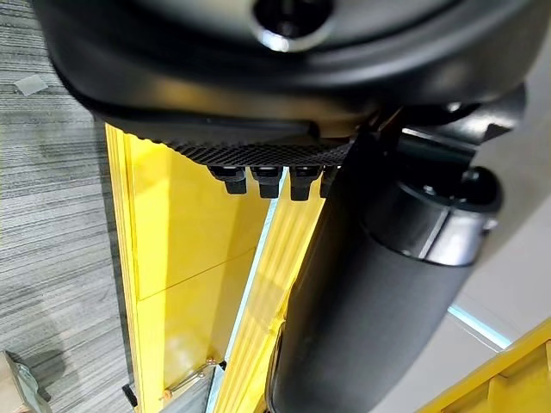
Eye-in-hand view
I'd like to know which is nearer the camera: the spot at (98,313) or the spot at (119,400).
the spot at (98,313)

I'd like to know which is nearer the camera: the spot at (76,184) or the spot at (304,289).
the spot at (304,289)

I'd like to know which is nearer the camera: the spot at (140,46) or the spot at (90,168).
the spot at (140,46)

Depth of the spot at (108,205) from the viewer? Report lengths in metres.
0.679 m

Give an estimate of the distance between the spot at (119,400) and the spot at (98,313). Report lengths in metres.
0.641 m

